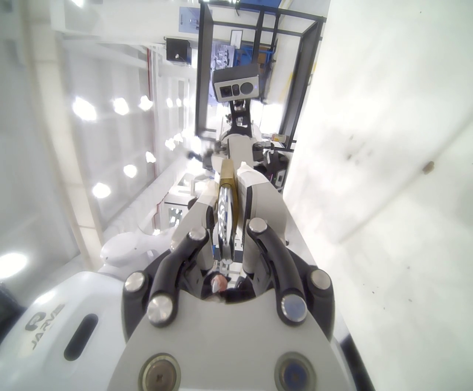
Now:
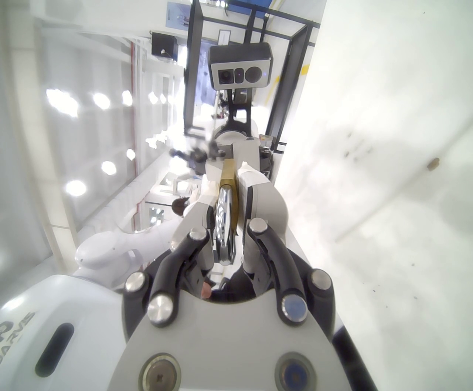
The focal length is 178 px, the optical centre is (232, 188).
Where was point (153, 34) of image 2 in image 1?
[167, 39]
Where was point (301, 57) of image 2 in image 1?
[312, 53]
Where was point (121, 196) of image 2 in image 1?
[142, 197]
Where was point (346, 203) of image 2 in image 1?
[349, 205]
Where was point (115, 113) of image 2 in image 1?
[134, 118]
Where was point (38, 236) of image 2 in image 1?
[67, 235]
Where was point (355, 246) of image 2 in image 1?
[357, 248]
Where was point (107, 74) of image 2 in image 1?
[126, 82]
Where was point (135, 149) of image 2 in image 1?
[153, 152]
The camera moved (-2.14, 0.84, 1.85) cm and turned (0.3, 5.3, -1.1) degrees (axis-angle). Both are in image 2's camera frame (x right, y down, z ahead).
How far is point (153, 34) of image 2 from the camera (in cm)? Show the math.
Match in image 1: (167, 39)
Lens distortion: too large to triangulate
Depth by eye ≈ 402.1 cm
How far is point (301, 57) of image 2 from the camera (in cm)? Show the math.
Match in image 1: (312, 53)
Lens distortion: too large to triangulate
Depth by eye ≈ 116.9 cm
